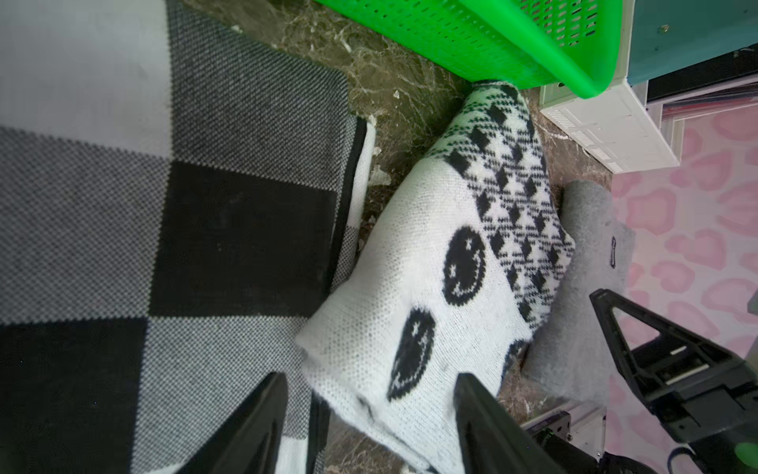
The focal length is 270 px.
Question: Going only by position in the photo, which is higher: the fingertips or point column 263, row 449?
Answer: the fingertips

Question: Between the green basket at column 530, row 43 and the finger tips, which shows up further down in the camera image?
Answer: the finger tips

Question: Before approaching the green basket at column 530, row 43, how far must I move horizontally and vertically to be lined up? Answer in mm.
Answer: right: 110 mm and up: 116 mm

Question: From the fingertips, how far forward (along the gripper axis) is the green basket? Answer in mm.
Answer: ~157 mm

